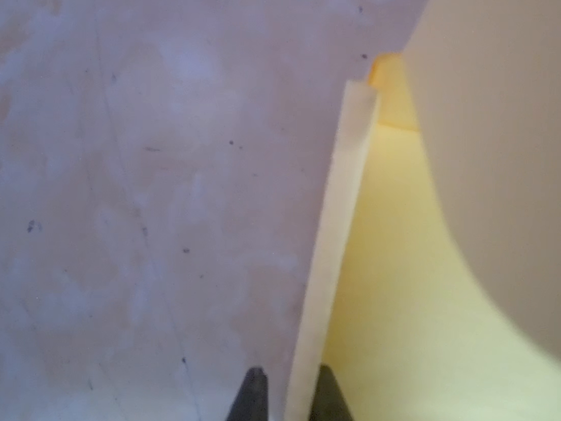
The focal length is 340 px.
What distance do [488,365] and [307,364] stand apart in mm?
67

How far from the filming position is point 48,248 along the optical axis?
12.4cm

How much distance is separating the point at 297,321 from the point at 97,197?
3.09 inches

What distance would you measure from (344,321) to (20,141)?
0.126 m

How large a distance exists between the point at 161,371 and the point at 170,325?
0.60 inches

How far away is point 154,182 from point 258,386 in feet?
0.223

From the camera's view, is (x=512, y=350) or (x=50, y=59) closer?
(x=512, y=350)

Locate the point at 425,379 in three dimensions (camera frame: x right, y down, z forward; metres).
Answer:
(0.043, 0.046, 0.102)

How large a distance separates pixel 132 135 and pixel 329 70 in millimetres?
68

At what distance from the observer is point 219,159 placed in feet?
0.366

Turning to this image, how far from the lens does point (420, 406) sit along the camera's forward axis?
10.3 centimetres

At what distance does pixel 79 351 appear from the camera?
0.409ft

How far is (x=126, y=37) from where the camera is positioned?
0.114 meters

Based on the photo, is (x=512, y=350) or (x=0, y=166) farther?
(x=0, y=166)

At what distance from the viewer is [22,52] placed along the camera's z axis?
0.121 metres

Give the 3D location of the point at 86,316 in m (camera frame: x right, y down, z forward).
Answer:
(-0.068, 0.034, 0.123)

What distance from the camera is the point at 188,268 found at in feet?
0.380

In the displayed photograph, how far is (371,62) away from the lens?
102mm

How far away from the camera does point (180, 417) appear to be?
120mm

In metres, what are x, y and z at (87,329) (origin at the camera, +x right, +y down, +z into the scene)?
(-0.068, 0.039, 0.124)

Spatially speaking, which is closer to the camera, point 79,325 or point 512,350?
point 512,350
